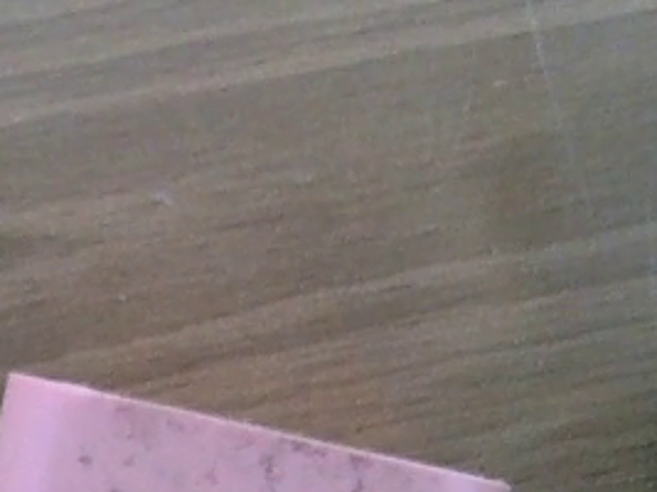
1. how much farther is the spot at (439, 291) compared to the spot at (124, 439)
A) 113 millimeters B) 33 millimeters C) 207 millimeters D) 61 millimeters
B
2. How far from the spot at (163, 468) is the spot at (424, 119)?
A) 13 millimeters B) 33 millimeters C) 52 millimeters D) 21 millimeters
C
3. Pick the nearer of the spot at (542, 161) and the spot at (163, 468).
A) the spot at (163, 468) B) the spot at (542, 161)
A
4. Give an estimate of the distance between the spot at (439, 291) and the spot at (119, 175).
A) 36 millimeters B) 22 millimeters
A
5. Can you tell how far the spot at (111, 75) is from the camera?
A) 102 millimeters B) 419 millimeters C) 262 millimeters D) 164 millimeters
A
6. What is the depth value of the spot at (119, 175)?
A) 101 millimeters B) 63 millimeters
A
